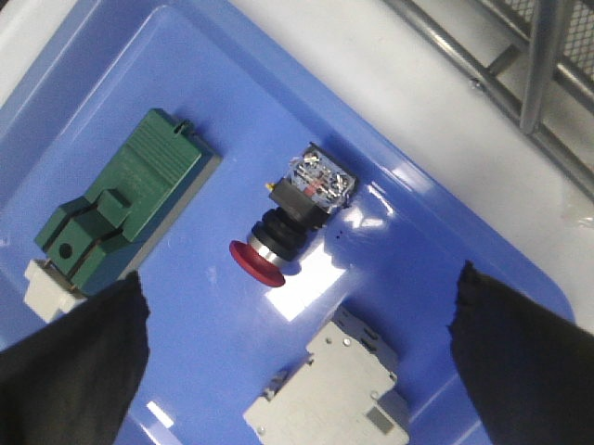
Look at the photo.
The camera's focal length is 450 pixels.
i need the depth for the surface at 90,259
In centimetres, please. No need to be exact. Say it as you would aloud.
Twenty-five centimetres.

For the surface at 377,369 and the surface at 96,306, whose distance to the camera is larger?
The surface at 377,369.

ok so the surface at 12,326 and the surface at 540,398, which one is further away from the camera in this shot
The surface at 12,326.

Find the depth of the surface at 420,354. In centimetres, please. No need to be exact. Say it as you would aloud.
Twenty-six centimetres.

